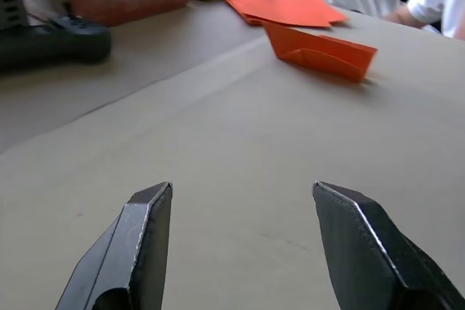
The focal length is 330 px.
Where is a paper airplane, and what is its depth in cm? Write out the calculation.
Position in the image: (318, 50)
Endpoints: (269, 41), (369, 66)
Size in pixels = √((369 - 269)² + (66 - 41)²) = 103 px
Physical size ≈ 12.0 cm
Distance = focal length · physical size / size in pixels = 330 · 12.0 / 103 = 38.4 cm
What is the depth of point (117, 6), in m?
0.450
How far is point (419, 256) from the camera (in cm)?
6.4
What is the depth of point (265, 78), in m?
0.381
